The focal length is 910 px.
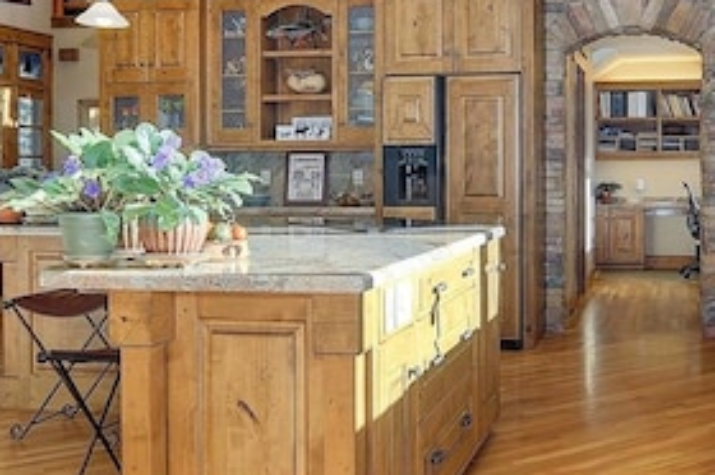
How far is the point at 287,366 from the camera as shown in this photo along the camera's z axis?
2252mm

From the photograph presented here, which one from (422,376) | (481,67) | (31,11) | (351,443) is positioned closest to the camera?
(351,443)

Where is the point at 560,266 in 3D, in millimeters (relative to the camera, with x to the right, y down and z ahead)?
(1436, 206, 6284)

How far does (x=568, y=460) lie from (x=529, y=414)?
0.69m

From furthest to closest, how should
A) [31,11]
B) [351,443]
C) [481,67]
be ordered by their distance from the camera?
1. [31,11]
2. [481,67]
3. [351,443]

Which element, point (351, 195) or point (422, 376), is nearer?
point (422, 376)

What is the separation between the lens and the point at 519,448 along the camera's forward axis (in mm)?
3701

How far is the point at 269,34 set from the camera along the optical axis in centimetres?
668

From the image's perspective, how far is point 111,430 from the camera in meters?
4.22

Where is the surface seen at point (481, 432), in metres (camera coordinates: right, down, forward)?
(0.50, 0.77, 3.62)

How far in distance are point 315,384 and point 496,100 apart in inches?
151

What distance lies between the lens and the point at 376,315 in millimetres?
2259

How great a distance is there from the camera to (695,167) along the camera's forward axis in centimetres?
1031

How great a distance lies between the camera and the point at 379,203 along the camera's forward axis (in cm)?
610

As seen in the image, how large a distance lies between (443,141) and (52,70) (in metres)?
5.85

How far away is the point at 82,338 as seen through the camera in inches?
175

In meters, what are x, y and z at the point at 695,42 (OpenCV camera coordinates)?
(2.31, -1.33, 5.90)

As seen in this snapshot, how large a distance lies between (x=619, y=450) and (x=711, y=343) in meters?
2.43

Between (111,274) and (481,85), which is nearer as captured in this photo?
(111,274)

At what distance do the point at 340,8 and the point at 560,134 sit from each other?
1.79 meters

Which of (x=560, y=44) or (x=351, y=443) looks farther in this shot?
(x=560, y=44)

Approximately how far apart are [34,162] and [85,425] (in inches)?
238

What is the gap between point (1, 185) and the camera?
5307 millimetres
